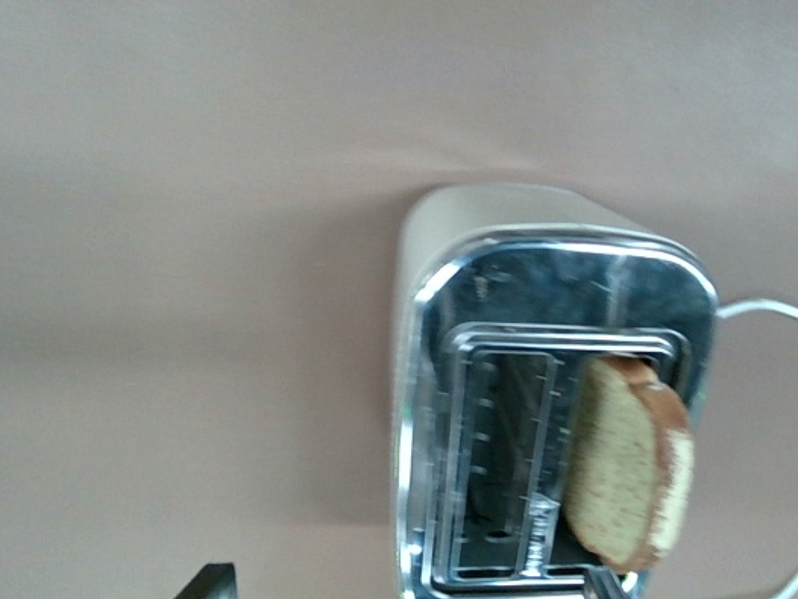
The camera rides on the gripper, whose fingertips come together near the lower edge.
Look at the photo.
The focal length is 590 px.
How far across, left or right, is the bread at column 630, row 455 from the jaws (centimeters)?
9.5 centimeters right
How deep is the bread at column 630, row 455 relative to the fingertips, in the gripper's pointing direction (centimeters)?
roughly 11.3 centimeters
